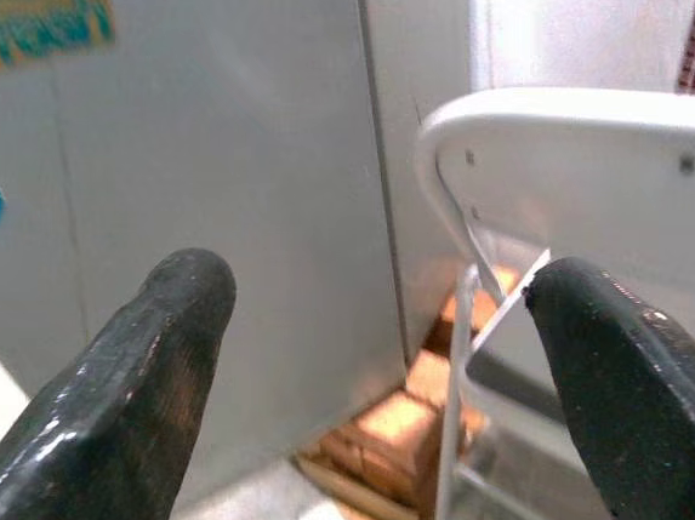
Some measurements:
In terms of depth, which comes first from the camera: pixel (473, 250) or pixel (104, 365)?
pixel (104, 365)

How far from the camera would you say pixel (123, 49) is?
39.2 centimeters

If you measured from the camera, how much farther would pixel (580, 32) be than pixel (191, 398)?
64.9 centimeters

